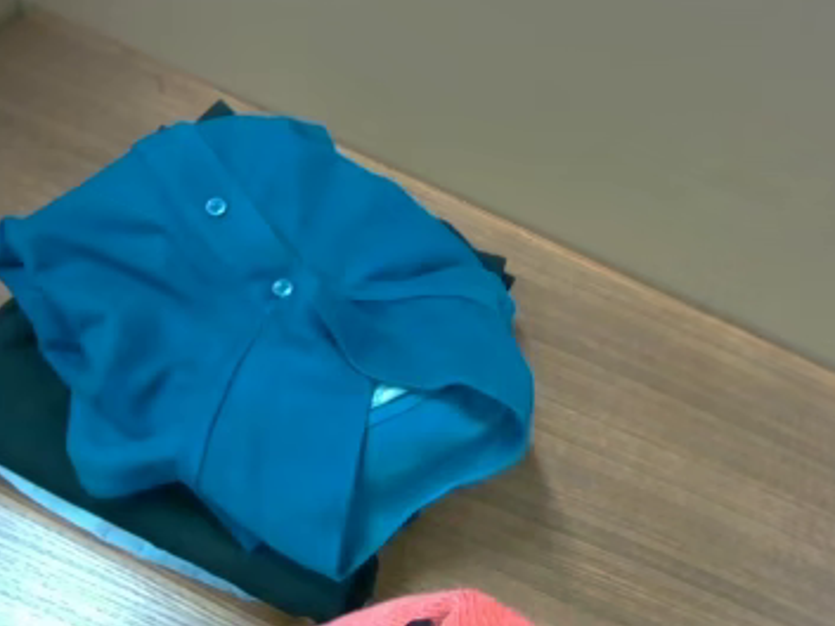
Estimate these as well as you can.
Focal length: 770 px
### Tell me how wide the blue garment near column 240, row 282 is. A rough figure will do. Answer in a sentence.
The blue garment near column 240, row 282 is roughly 238 mm across.

